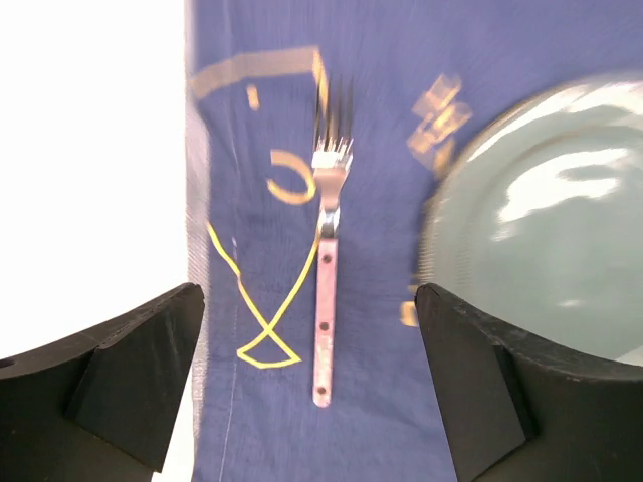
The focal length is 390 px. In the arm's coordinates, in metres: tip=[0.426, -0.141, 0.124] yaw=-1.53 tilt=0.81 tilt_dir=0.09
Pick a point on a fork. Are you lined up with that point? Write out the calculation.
Fork: at (334, 125)
Spot straight below the gripper: (324, 258)
Gap right in the image ≈ 0.007 m
Gap up in the image ≈ 0.087 m
Image right, in the arm's axes = (cos(yaw), sin(yaw)) = (cos(-1.53), sin(-1.53)) = (0.041, -0.999)
Image up, in the arm's axes = (-sin(yaw), cos(yaw)) = (0.999, 0.041)
Move = gap right * image right + gap up * image up = 0.007 * (0.041, -0.999) + 0.087 * (0.999, 0.041) = (0.087, -0.003) m
Target = tip + move = (0.426, -0.141) + (0.087, -0.003) = (0.513, -0.144) m
Length of the move = sqrt(0.087^2 + (-0.003)^2) = 0.087 m
Lined up (within 0.02 m)? 0.087 >= 0.02, so no
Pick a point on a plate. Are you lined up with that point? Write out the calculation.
Plate: at (532, 236)
Spot straight below the gripper: (324, 258)
Gap right in the image ≈ 0.134 m
Gap up in the image ≈ 0.014 m
Image right, in the arm's axes = (cos(yaw), sin(yaw)) = (cos(-1.53), sin(-1.53)) = (0.041, -0.999)
Image up, in the arm's axes = (-sin(yaw), cos(yaw)) = (0.999, 0.041)
Move = gap right * image right + gap up * image up = 0.134 * (0.041, -0.999) + 0.014 * (0.999, 0.041) = (0.019, -0.133) m
Target = tip + move = (0.426, -0.141) + (0.019, -0.133) = (0.445, -0.274) m
Length of the move = sqrt(0.019^2 + (-0.133)^2) = 0.134 m
Lined up (within 0.02 m)? 0.134 >= 0.02, so no
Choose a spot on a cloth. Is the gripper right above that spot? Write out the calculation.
Cloth: at (436, 69)
Spot straight below the gripper: (324, 258)
Gap right in the image ≈ 0.072 m
Gap up in the image ≈ 0.120 m
Image right, in the arm's axes = (cos(yaw), sin(yaw)) = (cos(-1.53), sin(-1.53)) = (0.041, -0.999)
Image up, in the arm's axes = (-sin(yaw), cos(yaw)) = (0.999, 0.041)
Move = gap right * image right + gap up * image up = 0.072 * (0.041, -0.999) + 0.120 * (0.999, 0.041) = (0.123, -0.067) m
Target = tip + move = (0.426, -0.141) + (0.123, -0.067) = (0.549, -0.208) m
Length of the move = sqrt(0.123^2 + (-0.067)^2) = 0.140 m
Lined up (within 0.02 m)? 0.140 >= 0.02, so no
